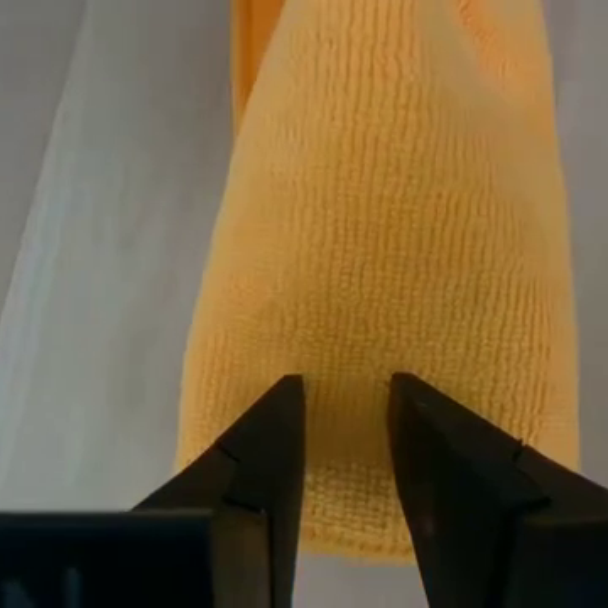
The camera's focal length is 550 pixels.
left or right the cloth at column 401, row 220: right
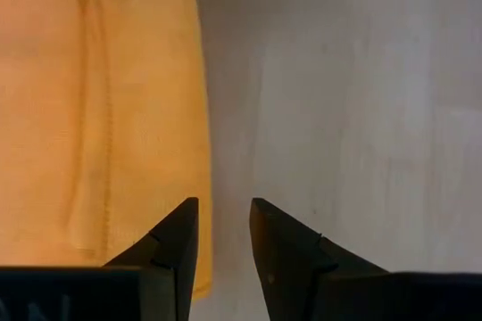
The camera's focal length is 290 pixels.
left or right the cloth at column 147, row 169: left
